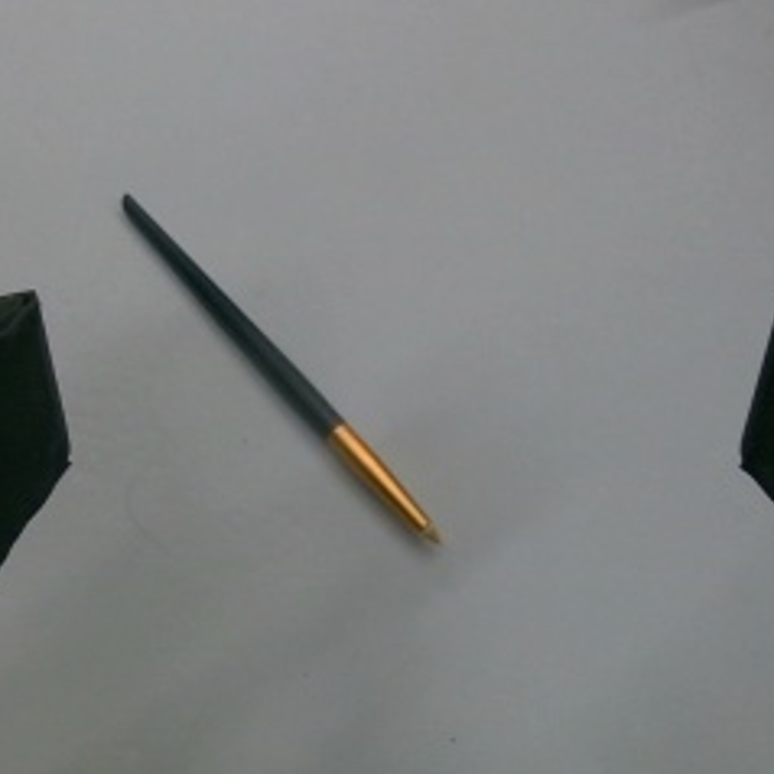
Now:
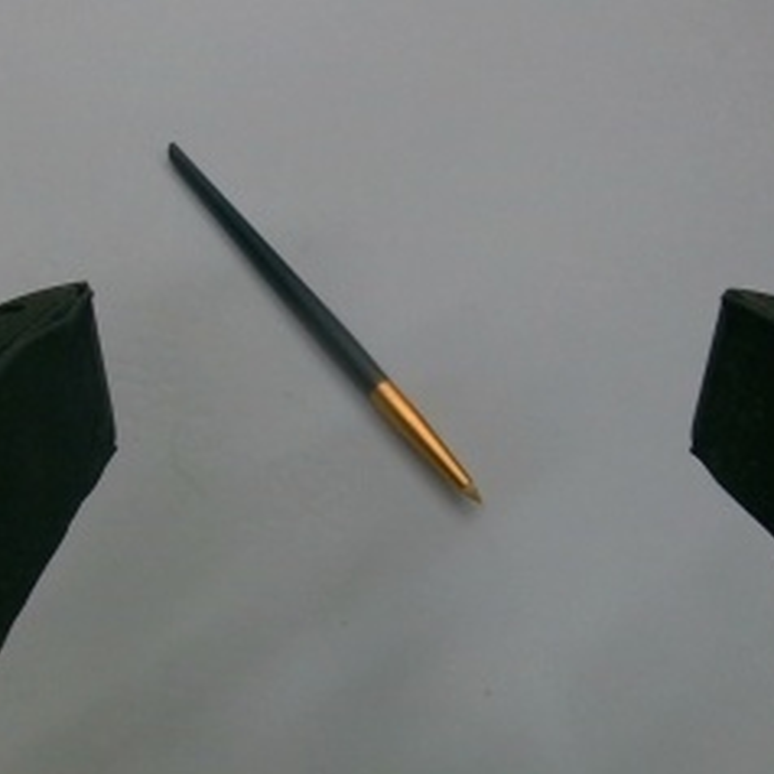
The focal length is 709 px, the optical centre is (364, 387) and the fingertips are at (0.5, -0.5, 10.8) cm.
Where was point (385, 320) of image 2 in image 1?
[342, 364]
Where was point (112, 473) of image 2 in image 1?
[63, 496]
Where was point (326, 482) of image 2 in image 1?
[285, 530]
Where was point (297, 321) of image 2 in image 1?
[253, 368]
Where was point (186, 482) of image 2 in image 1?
[142, 535]
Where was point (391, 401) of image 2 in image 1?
[349, 446]
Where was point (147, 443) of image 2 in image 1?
[102, 497]
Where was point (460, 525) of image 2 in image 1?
[427, 571]
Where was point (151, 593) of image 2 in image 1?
[103, 651]
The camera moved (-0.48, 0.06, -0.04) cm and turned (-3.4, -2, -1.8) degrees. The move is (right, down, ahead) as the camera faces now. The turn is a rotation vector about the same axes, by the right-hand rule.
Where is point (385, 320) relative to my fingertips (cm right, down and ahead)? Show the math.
Match in image 1: (342, 364)
Lens distortion: small
Without the rotation = (342, 364) rotated by (3.4, 2, 1.8) degrees = (368, 321)
Parallax in x = 368 - 385 = -17 px
Pixels from centre = 368 - 364 = 4 px
Depth = (focal length × move right - pixels from centre × move ahead) / parallax = (709 × (-0.48) - 4 × (-0.04)) / (-17) = (-340.32 - (-0.16)) / (-17) = -340.16 / (-17) = 20.0 cm
Right of the camera = (x - centre x) × depth / focal length = (385 - 364) × 20.0 / 709 = 0.6 cm
Down from the camera = (y - centre y) × depth / focal length = (320 - 387) × 20.0 / 709 = -1.9 cm
From the fingertips = (right, down, depth) - fingertips = (0.6, -1.9, 20.0) - (0.5, -0.5, 10.8) = (0.1, -1.4, 9.2) cm
Would closing now pinch that exact spot? no
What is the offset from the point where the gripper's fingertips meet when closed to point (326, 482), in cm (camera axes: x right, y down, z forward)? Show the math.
Match in image 1: (285, 530)
Lens distortion: small
Without the rotation = (285, 530) rotated by (3.4, 2, 1.8) degrees = (307, 484)
Parallax in x = 307 - 326 = -19 px
Pixels from centre = 307 - 364 = -57 px
Depth = (focal length × move right - pixels from centre × move ahead) / parallax = (709 × (-0.48) - (-57) × (-0.04)) / (-19) = (-340.32 - 2.28) / (-19) = -342.6 / (-19) = 18.0 cm
Right of the camera = (x - centre x) × depth / focal length = (326 - 364) × 18.0 / 709 = -1.0 cm
Down from the camera = (y - centre y) × depth / focal length = (482 - 387) × 18.0 / 709 = 2.4 cm
From the fingertips = (right, down, depth) - fingertips = (-1.0, 2.4, 18.0) - (0.5, -0.5, 10.8) = (-1.5, 2.9, 7.2) cm
Would closing now pinch that exact spot? no
